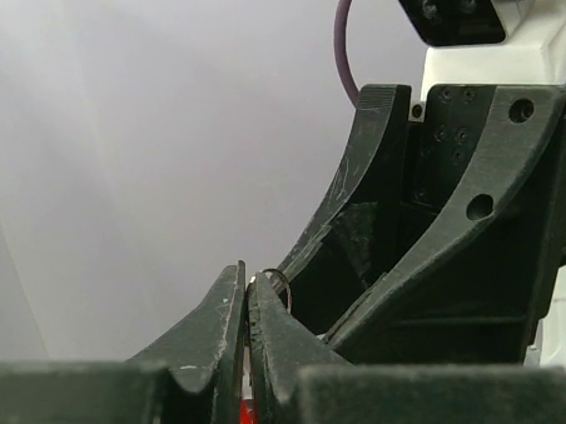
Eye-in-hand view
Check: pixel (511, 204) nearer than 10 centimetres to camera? No.
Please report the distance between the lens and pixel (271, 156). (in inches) 27.7 inches.
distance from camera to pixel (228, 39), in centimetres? 65.9 centimetres.
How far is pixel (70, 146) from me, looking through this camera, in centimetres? 74.6 centimetres.
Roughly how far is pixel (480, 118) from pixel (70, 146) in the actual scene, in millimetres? 694 millimetres.
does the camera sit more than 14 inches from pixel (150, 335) Yes.
